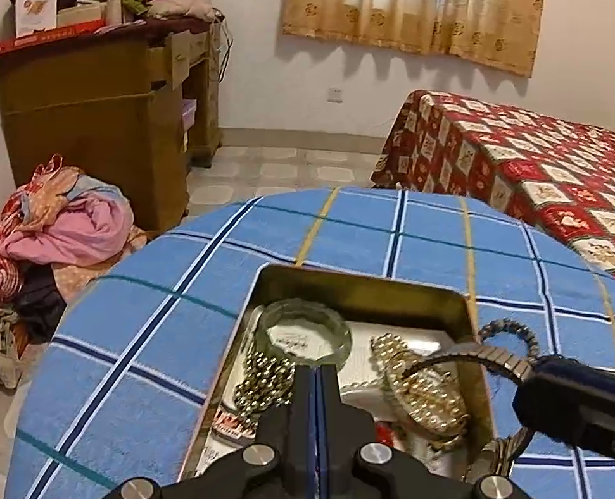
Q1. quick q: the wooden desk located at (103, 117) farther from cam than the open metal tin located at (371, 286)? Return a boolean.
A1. true

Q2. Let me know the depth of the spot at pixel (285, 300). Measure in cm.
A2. approx. 28.1 cm

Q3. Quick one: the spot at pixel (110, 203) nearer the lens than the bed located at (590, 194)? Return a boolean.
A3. false

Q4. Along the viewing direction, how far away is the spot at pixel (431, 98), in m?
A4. approx. 1.193 m

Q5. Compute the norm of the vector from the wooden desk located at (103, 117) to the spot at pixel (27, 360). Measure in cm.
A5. approx. 74.8 cm

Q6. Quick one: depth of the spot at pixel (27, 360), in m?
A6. approx. 0.879 m

